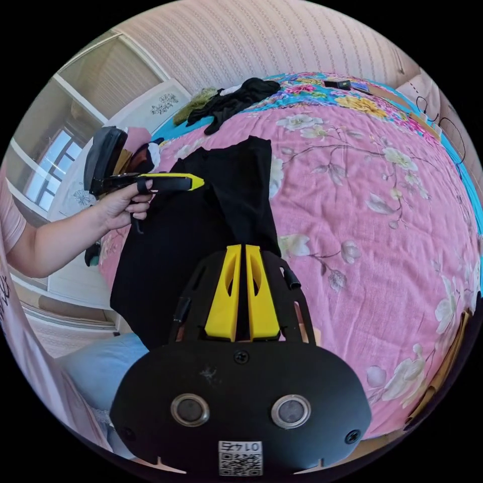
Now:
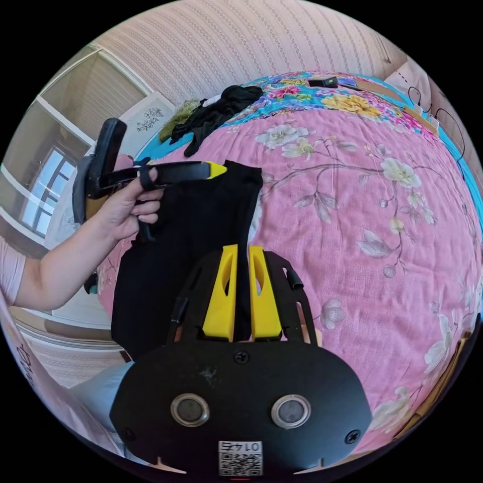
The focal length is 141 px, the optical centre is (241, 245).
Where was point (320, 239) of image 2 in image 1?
[334, 196]
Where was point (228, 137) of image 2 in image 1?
[249, 120]
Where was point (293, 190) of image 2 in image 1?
[310, 161]
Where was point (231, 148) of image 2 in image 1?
[253, 128]
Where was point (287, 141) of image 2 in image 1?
[305, 126]
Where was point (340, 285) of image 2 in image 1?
[353, 230]
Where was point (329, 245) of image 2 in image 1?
[342, 200]
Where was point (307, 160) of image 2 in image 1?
[322, 140]
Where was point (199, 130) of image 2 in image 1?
[219, 113]
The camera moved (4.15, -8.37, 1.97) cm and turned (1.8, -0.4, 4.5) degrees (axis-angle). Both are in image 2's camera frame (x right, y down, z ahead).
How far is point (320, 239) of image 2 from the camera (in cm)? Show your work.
Same point in image 1: (334, 196)
Lens distortion: too large to triangulate
Depth ≈ 18.8 cm
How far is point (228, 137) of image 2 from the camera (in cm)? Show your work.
Same point in image 1: (249, 120)
Lens distortion: too large to triangulate
Depth ≈ 39.9 cm
